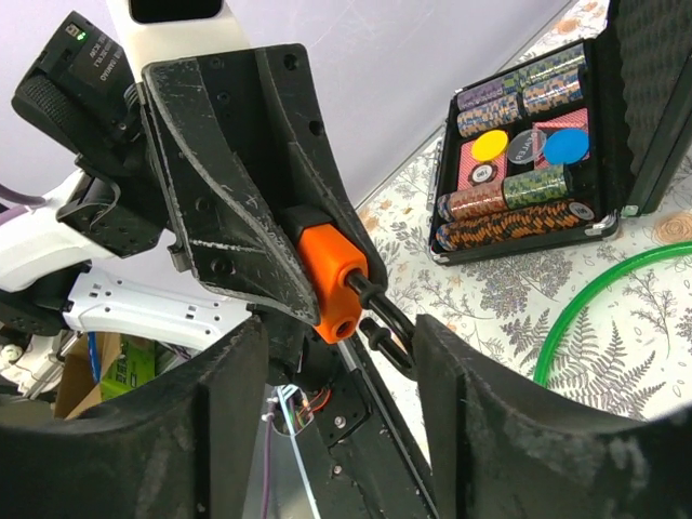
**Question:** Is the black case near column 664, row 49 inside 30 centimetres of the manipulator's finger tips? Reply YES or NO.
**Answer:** NO

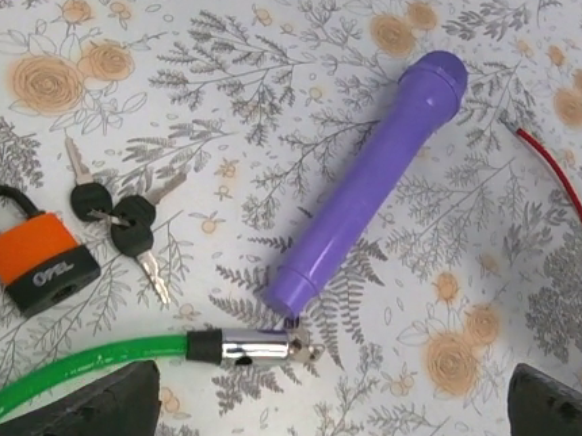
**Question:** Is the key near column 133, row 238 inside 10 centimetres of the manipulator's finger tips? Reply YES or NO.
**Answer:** NO

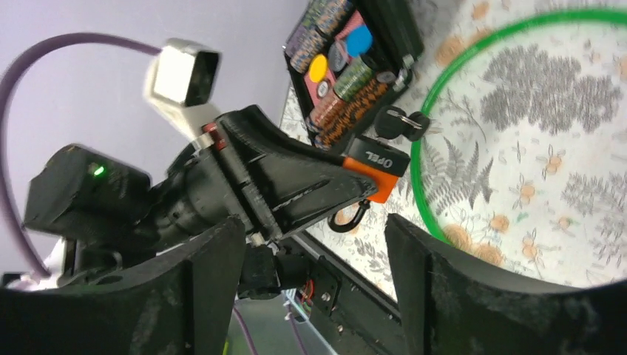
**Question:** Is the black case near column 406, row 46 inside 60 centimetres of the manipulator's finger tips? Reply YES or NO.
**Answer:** YES

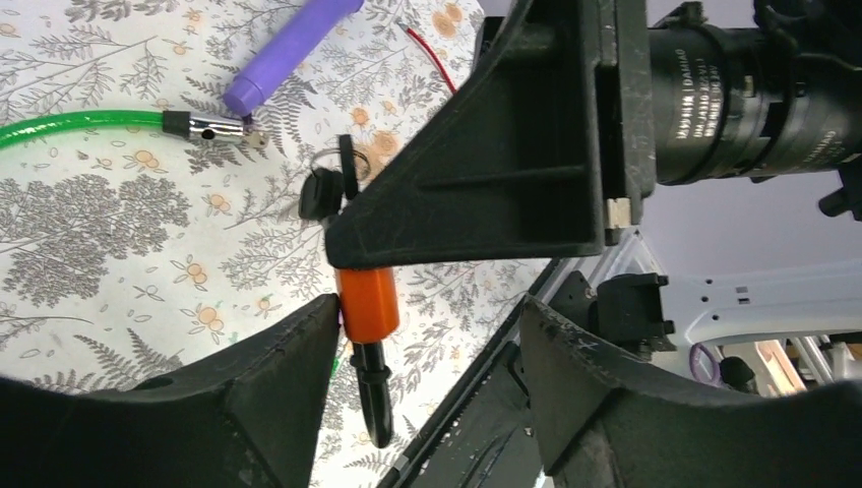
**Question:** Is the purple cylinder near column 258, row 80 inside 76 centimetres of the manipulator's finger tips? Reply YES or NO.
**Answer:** YES

